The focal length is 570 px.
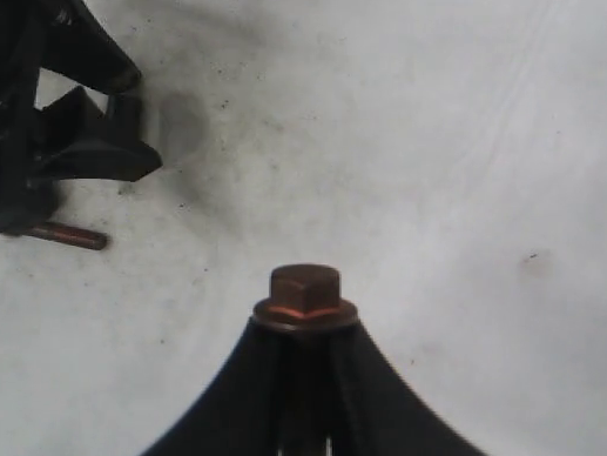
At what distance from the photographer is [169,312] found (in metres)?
0.31

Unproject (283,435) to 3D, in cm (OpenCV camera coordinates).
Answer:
(-0.4, 3.8, 10.8)

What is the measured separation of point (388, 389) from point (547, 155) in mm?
221

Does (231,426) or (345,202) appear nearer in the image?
(231,426)

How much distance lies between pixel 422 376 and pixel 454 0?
18.7cm

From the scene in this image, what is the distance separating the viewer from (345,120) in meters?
0.29

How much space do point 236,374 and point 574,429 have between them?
0.23 m

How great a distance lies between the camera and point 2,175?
21.6 centimetres

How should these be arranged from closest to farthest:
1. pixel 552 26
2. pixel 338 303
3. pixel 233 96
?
pixel 338 303
pixel 552 26
pixel 233 96

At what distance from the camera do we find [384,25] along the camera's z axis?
291mm

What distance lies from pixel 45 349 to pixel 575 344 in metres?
0.27

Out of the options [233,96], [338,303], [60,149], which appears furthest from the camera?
[233,96]

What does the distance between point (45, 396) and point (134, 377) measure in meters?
0.05

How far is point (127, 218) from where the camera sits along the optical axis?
318 mm

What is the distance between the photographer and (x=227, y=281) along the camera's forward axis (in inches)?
12.01

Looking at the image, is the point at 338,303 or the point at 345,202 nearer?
the point at 338,303

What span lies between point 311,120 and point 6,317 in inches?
8.08

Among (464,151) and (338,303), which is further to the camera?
(464,151)

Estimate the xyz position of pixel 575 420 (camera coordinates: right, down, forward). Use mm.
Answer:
(124, 87, 268)

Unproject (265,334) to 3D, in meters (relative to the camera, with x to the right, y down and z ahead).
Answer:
(-0.007, 0.019, 0.105)

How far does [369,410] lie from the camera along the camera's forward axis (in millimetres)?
82

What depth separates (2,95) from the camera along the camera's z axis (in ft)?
0.71

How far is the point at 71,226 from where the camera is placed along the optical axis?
0.32m
